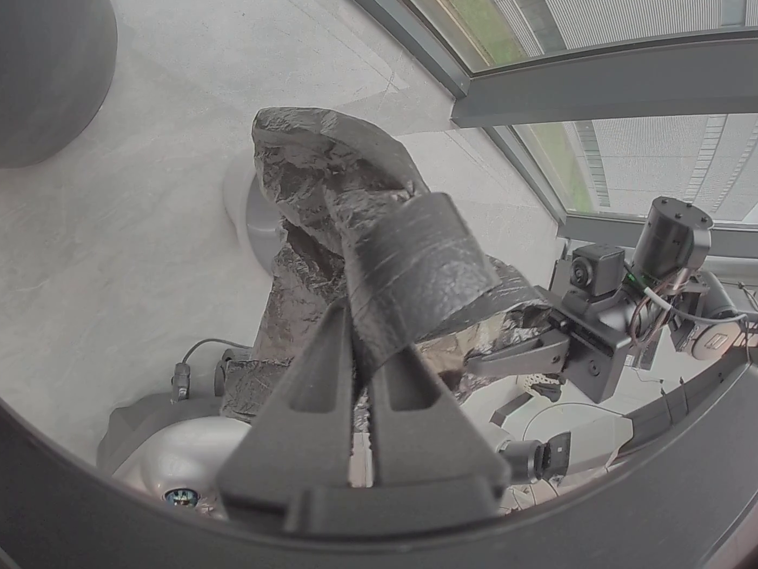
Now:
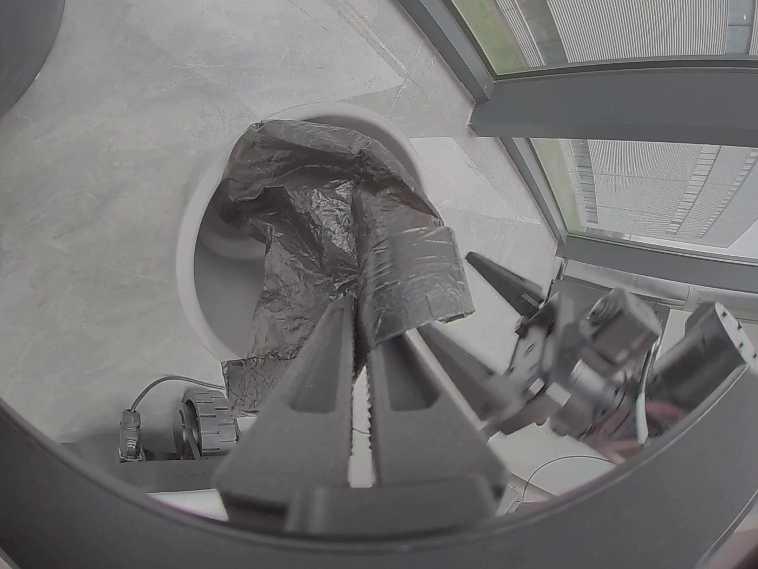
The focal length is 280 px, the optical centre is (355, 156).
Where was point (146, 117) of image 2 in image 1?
[188, 133]
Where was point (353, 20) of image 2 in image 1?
[340, 42]
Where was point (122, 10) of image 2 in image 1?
[162, 53]
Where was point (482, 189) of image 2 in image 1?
[469, 174]
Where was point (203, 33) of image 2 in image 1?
[225, 67]
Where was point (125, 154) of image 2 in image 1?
[174, 161]
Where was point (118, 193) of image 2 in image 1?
[170, 191]
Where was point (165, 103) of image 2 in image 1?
[202, 122]
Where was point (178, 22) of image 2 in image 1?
[206, 60]
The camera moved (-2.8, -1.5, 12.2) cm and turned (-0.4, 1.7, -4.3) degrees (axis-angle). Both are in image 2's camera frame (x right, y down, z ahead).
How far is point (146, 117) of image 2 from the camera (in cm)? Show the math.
Same point in image 1: (188, 133)
Lens distortion: too large to triangulate
Depth by eye: about 29.9 cm
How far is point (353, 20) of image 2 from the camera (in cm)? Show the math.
Same point in image 1: (340, 42)
Lens distortion: too large to triangulate
Depth by eye: about 48.0 cm
